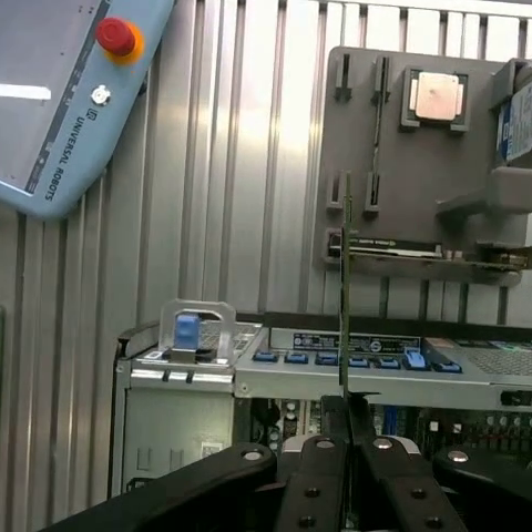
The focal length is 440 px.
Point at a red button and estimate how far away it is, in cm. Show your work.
Position in the image: (115, 36)
Edge pixels: (96, 37), (134, 37)
Span in the image = 134 - 96 = 38 px
Real span ≈ 3.0 cm
Distance from the camera = focal length * real span / span in the image = 440 * 3.0 / 38 = 34.7 cm
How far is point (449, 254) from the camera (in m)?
0.364
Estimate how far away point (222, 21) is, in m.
0.422
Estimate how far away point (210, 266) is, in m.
0.427
